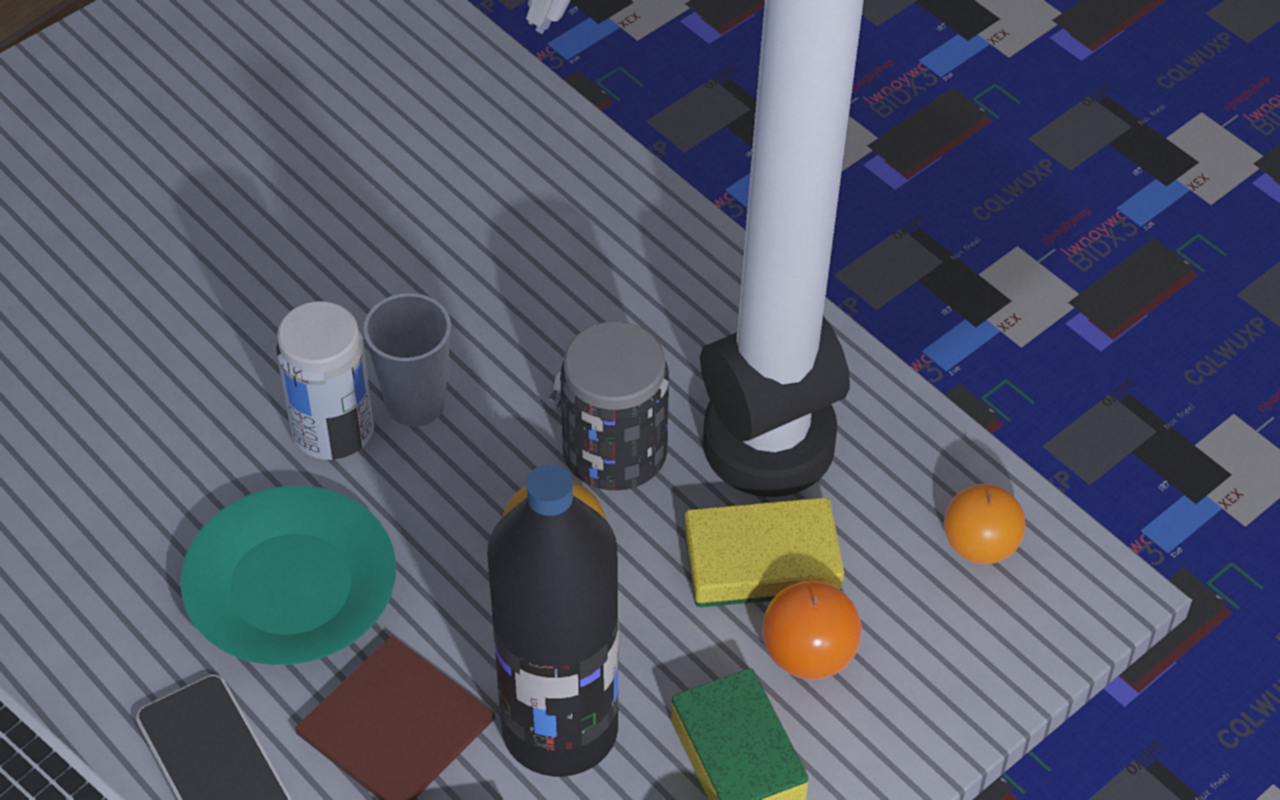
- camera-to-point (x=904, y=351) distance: 3.13 metres
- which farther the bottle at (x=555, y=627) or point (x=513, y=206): Point (x=513, y=206)
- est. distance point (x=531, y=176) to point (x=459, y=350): 0.20 metres
